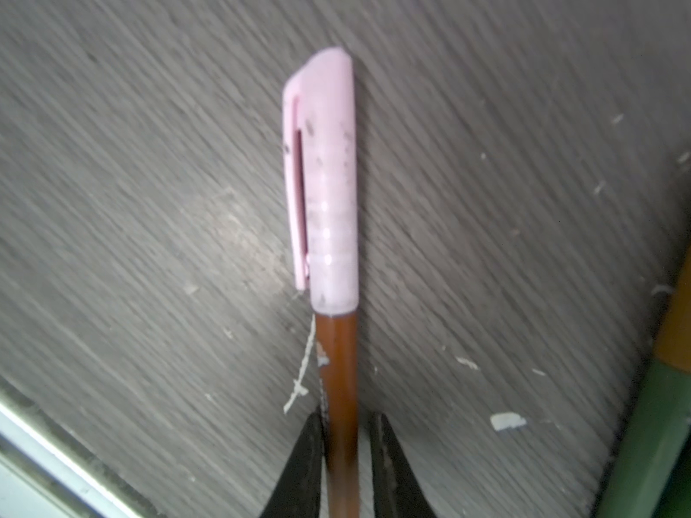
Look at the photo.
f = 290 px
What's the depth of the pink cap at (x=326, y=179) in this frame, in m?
The pink cap at (x=326, y=179) sits about 0.070 m away.
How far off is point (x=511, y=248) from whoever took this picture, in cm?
That's 8.2 cm.
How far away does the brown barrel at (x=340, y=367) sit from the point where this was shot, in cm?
That's 8.0 cm.
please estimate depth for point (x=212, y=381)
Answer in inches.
Its depth is about 3.7 in.
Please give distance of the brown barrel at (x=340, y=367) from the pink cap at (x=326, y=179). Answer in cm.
It comes to 4.7 cm.
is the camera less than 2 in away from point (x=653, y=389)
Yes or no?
No.
